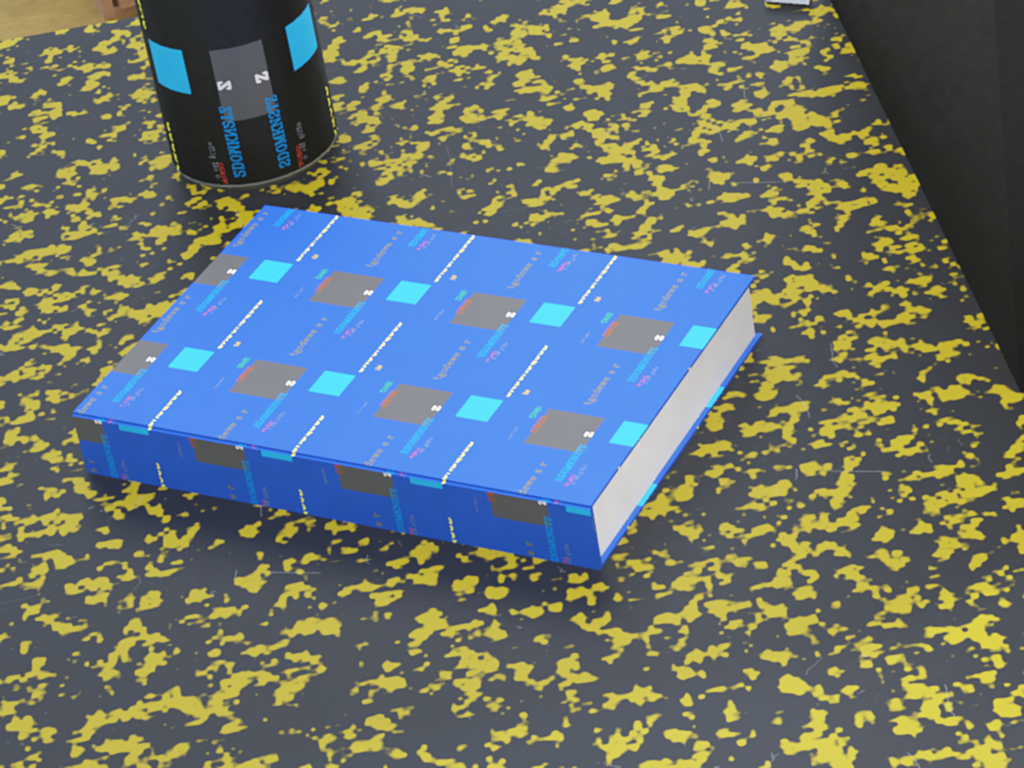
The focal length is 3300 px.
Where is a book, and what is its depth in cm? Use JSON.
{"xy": [425, 382], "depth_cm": 110.5}
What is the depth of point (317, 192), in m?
1.27
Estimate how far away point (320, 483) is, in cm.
108.4
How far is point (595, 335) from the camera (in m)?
1.11
